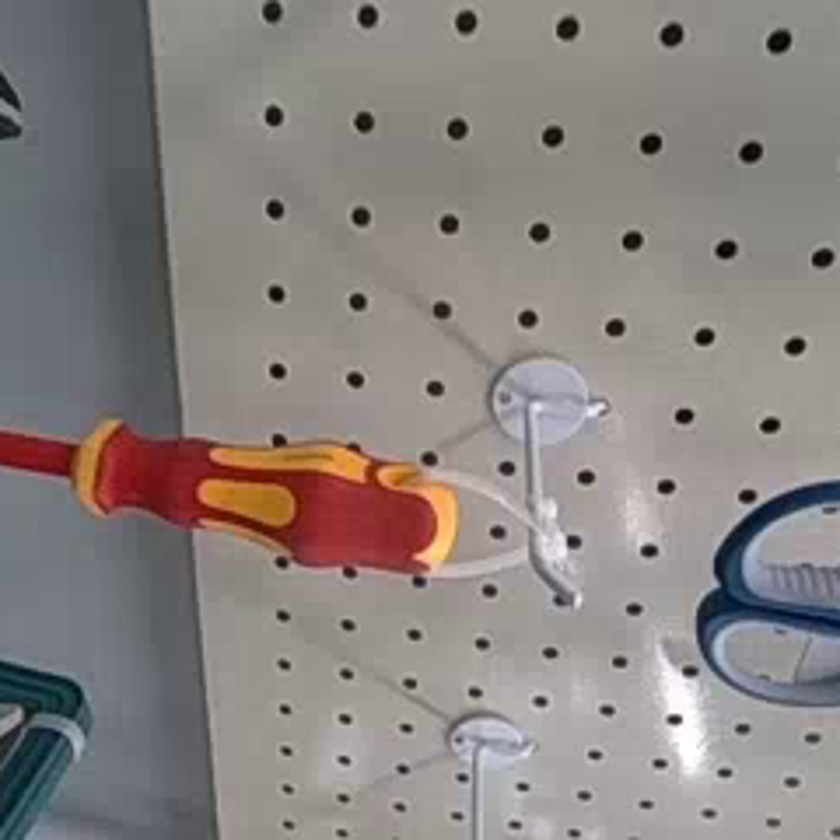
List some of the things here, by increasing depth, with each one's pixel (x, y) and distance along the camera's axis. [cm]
1. white metal hook: [540, 400]; 26.3 cm
2. white metal hook: [484, 743]; 34.4 cm

